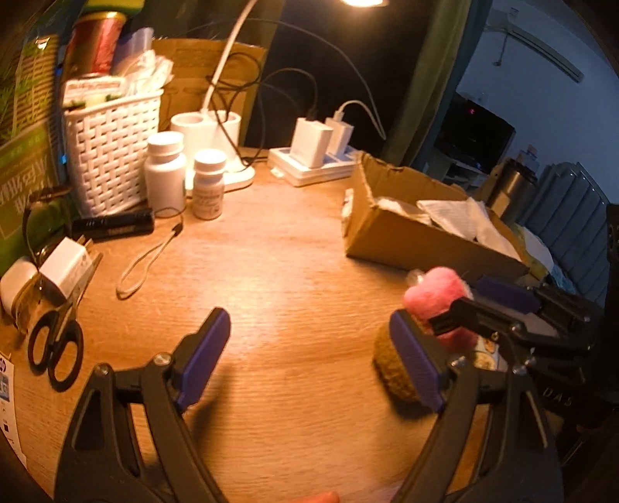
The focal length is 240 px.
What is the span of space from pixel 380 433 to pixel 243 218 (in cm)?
22.3

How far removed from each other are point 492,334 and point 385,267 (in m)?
0.143

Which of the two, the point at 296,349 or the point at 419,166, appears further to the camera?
the point at 419,166

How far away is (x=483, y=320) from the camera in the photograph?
0.108 metres

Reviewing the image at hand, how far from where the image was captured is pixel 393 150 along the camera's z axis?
33.29 inches

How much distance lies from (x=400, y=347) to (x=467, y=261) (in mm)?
174

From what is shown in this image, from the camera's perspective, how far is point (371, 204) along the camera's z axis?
0.189m

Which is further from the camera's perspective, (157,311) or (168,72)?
(168,72)

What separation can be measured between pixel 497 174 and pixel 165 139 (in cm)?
55.0

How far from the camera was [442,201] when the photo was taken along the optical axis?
27.7 cm

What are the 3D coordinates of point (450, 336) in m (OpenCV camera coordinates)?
(0.102, 0.061, 0.140)

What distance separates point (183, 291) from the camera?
0.510 feet

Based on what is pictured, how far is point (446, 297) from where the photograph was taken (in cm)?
14.4

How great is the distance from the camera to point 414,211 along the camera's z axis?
260 mm

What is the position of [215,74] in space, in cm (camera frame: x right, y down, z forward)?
(-10.7, -20.4, 20.4)

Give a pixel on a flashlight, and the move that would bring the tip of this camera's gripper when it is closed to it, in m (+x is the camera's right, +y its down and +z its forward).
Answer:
[115, 226], offset (-0.167, -0.055, 0.026)

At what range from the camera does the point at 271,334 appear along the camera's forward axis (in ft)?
0.503

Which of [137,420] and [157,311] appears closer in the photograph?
[137,420]
